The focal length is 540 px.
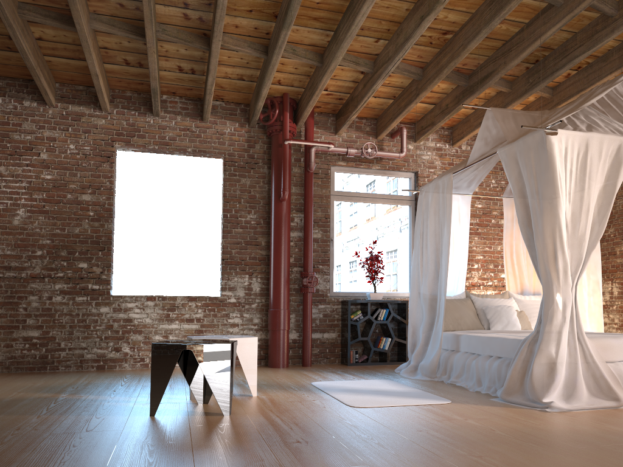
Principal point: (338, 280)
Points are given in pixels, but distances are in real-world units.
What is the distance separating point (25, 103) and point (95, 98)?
0.76 metres

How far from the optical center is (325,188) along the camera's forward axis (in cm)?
721

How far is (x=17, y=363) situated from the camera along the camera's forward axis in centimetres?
605

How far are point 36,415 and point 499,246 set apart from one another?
634cm

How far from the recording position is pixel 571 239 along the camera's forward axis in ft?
13.6

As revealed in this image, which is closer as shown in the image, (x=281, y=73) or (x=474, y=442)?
(x=474, y=442)

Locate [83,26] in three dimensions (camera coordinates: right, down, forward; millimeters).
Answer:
(-2246, -2227, 4713)

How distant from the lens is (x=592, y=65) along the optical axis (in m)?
5.96

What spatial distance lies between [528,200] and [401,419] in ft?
6.94

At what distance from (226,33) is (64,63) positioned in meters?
1.96

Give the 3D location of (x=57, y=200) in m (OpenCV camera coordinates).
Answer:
(-3.28, -0.92, 6.26)

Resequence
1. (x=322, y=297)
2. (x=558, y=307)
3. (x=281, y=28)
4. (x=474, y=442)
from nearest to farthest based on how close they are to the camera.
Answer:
(x=474, y=442) < (x=558, y=307) < (x=281, y=28) < (x=322, y=297)

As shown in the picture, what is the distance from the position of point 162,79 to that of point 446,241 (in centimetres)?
380

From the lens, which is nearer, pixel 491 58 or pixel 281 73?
pixel 491 58

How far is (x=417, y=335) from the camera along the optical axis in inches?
238

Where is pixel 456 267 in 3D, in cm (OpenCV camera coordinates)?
(138, -15, 626)

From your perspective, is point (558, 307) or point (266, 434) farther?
point (558, 307)

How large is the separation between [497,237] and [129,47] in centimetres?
542

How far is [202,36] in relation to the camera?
536 centimetres

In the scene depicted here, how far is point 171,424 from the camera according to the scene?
3.32 m

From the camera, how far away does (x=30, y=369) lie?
20.0 ft

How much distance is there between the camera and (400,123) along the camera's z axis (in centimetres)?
758

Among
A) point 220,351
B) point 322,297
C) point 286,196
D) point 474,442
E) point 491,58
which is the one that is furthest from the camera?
point 322,297
